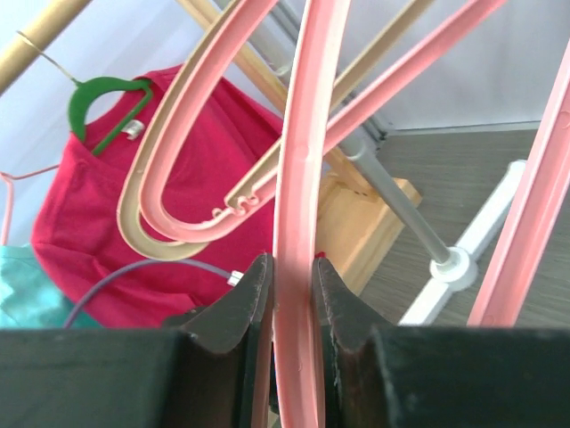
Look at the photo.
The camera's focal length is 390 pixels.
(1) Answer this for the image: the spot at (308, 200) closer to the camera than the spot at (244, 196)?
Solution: Yep
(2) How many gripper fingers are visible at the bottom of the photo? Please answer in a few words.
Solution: Two gripper fingers.
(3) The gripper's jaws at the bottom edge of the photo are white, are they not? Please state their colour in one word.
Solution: Black
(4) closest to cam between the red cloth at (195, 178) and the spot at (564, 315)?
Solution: The spot at (564, 315) is closest.
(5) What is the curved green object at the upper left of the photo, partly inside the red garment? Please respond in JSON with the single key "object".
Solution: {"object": "hanger"}
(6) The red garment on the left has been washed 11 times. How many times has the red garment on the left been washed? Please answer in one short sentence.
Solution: The red garment has been washed 11 times.
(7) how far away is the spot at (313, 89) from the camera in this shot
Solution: Looks like 126 millimeters.
